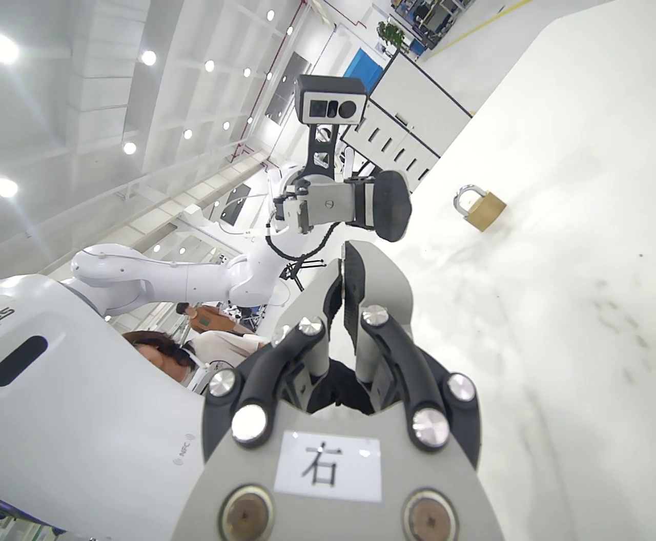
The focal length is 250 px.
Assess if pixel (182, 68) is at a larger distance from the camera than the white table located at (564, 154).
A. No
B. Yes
B. Yes

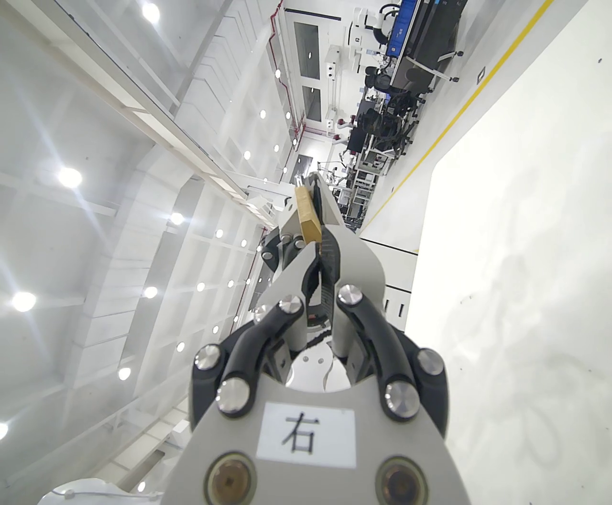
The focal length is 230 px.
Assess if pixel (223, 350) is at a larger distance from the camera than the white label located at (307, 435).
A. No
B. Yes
B. Yes

